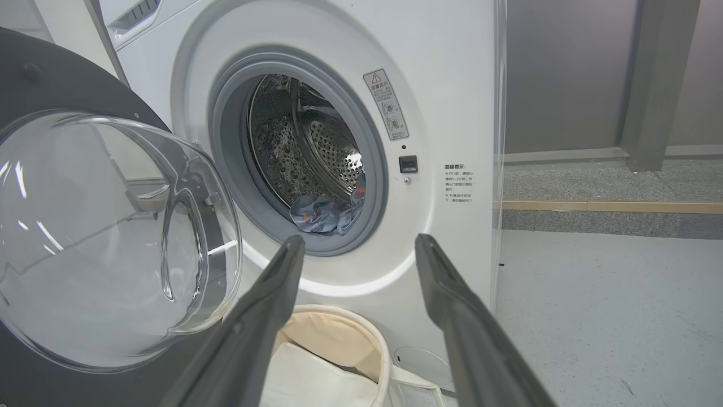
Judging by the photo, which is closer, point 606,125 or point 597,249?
point 597,249

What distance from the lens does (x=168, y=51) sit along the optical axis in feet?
1.40

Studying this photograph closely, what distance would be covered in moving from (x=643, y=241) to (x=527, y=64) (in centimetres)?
67.6

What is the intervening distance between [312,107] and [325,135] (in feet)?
0.31

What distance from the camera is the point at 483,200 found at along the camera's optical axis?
0.32 metres

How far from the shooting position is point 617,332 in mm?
577

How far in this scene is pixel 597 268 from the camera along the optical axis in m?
0.75

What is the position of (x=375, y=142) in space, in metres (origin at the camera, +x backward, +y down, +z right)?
(-0.364, -0.078, 0.021)

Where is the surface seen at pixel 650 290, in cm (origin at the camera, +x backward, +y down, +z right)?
(-64.6, 21.8, 71.6)

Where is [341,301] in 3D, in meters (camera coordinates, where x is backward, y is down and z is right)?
(-0.520, 0.187, -0.033)

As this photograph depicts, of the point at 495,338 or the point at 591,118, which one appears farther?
the point at 591,118

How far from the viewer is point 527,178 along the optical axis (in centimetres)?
103.6

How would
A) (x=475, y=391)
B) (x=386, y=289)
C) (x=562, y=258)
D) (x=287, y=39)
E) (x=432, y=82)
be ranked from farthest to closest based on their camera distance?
(x=562, y=258) > (x=386, y=289) > (x=287, y=39) > (x=432, y=82) > (x=475, y=391)

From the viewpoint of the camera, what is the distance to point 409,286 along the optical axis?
42.9 centimetres

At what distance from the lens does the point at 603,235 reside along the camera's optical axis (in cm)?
86.2

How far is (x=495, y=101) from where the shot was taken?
11.05 inches

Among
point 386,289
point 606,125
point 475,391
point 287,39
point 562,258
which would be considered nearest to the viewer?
point 475,391

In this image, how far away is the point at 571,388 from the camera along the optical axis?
0.50m

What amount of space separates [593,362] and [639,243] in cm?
48.9

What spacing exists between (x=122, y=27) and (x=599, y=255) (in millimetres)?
1258

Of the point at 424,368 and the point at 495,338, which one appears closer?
the point at 495,338

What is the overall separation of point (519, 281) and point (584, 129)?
0.65 meters

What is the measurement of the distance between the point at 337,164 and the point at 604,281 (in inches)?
31.18
